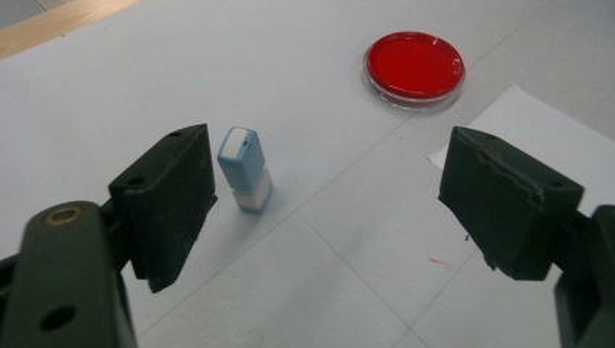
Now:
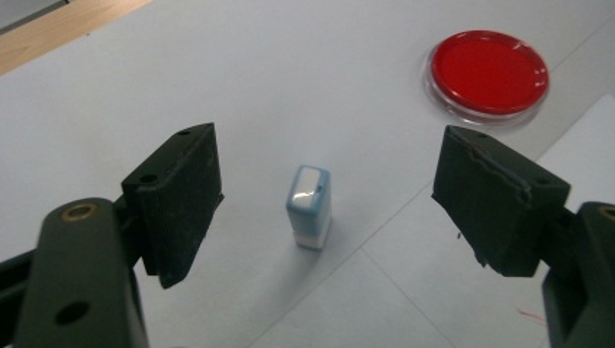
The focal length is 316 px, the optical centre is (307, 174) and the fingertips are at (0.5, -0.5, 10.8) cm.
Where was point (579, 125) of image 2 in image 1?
[491, 108]
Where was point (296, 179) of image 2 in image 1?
[227, 136]
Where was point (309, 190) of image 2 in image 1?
[237, 145]
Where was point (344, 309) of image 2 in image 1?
[278, 262]
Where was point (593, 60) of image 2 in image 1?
[505, 57]
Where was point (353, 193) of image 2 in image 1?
[292, 165]
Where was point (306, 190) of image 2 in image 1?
[234, 145]
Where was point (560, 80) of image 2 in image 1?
[477, 73]
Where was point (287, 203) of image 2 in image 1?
[218, 156]
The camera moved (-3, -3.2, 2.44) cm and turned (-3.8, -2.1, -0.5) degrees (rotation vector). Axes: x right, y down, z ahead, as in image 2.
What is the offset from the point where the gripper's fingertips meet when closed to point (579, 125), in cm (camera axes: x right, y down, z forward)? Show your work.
Same point in image 1: (491, 108)
Lens distortion: small
Without the rotation = (491, 108) rotated by (3.8, 2.1, 0.5) degrees = (511, 86)
Disparity in x = 511 - 579 = -68 px
Pixels from centre = 511 - 307 = 204 px
Depth = (focal length · move right - pixels from centre · move ahead) / disparity = (316 · (-3) - 204 · 2.44) / (-68) = (-948 - 497.76) / (-68) = -1445.76 / (-68) = 21.3 cm
Right of the camera ≈ 18.5 cm
Down from the camera ≈ -3.3 cm
From the fingertips = (right, down, depth) - fingertips = (18.5, -3.3, 21.3) - (0.5, -0.5, 10.8) = (18.0, -2.8, 10.5) cm
Would the fingertips close on that exact spot? no
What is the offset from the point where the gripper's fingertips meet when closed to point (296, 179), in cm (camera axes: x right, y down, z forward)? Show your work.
Same point in image 1: (227, 136)
Lens distortion: small
Without the rotation = (227, 136) rotated by (3.8, 2.1, 0.5) degrees = (239, 114)
Disparity in y = 114 - 179 = -65 px
Pixels from centre = 114 - 174 = -60 px
Depth = (focal length · move down - pixels from centre · move ahead) / disparity = (316 · (-3.2) - (-60) · 2.44) / (-65) = (-1011.2 - (-146.4)) / (-65) = -864.8 / (-65) = 13.3 cm
Right of the camera = (x - centre x) · depth / focal length = (296 - 307) · 13.3 / 316 = -0.5 cm
Down from the camera = (y - centre y) · depth / focal length = (179 - 174) · 13.3 / 316 = 0.2 cm
From the fingertips = (right, down, depth) - fingertips = (-0.5, 0.2, 13.3) - (0.5, -0.5, 10.8) = (-1.0, 0.7, 2.5) cm
Would the fingertips close on that exact spot? no
